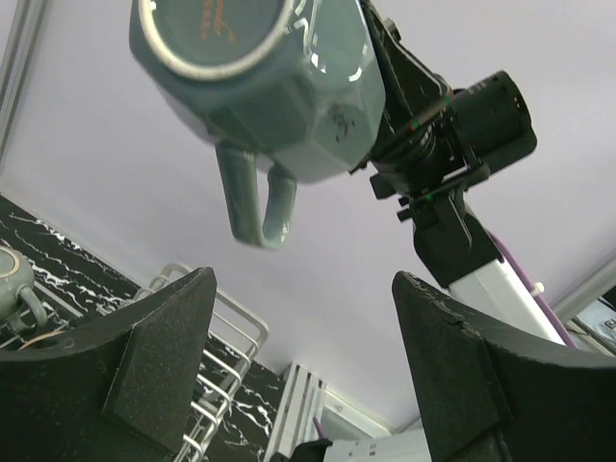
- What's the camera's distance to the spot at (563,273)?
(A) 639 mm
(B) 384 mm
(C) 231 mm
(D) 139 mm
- A
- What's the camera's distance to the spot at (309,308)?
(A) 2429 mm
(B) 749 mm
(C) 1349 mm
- B
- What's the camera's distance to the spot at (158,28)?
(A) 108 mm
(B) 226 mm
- A
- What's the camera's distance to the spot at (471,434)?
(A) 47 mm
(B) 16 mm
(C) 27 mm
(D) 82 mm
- D
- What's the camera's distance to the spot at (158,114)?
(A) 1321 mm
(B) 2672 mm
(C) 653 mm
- C
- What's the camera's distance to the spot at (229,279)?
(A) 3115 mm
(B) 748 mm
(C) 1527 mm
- B
